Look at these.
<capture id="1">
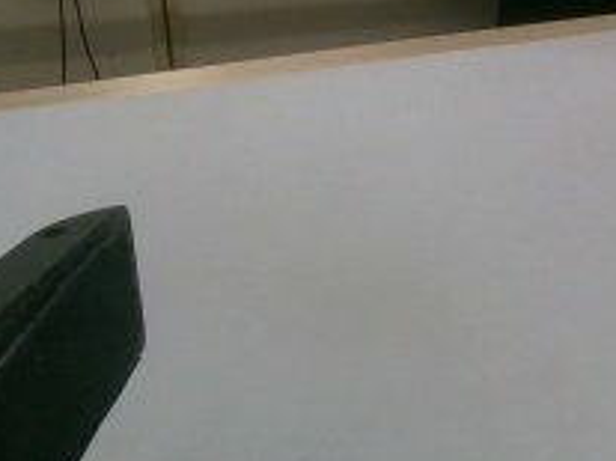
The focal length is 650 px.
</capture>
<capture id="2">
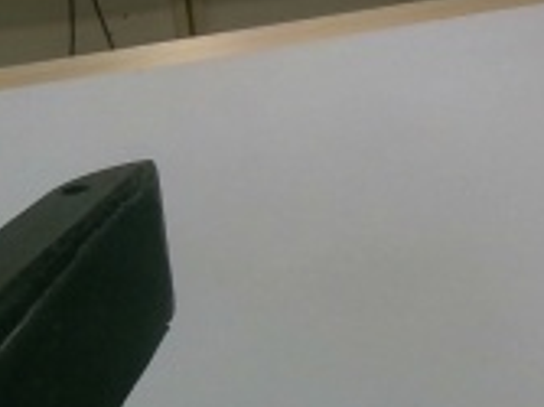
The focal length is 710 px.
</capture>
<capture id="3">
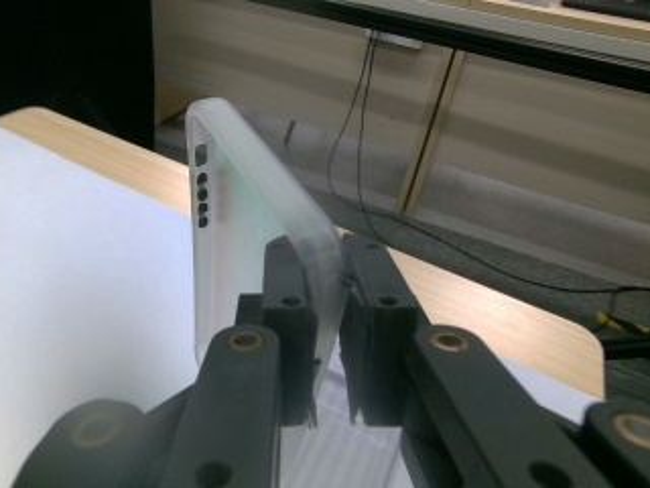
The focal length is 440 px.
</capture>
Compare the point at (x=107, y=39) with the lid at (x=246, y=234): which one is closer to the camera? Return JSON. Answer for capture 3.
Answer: {"result": "lid at (x=246, y=234)"}
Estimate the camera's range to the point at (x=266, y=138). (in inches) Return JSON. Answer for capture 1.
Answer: {"result_in": 14.1}
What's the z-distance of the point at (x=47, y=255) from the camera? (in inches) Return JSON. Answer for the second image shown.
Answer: {"result_in": 3.0}
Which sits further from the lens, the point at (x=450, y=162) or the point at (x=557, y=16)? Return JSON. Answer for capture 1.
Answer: {"result": "point at (x=557, y=16)"}
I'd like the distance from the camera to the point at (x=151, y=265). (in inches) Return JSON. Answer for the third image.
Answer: {"result_in": 15.3}
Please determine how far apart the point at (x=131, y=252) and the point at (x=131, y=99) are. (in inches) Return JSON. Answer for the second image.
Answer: {"result_in": 12.2}
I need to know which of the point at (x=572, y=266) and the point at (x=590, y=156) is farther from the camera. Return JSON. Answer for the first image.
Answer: {"result": "point at (x=590, y=156)"}
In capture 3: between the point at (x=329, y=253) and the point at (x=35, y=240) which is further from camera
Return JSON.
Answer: {"result": "point at (x=35, y=240)"}
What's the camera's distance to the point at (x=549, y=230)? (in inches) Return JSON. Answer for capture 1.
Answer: {"result_in": 11.1}
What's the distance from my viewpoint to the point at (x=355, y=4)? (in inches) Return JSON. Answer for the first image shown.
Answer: {"result_in": 65.8}
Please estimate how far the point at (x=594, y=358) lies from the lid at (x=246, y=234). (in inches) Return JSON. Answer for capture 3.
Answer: {"result_in": 15.8}
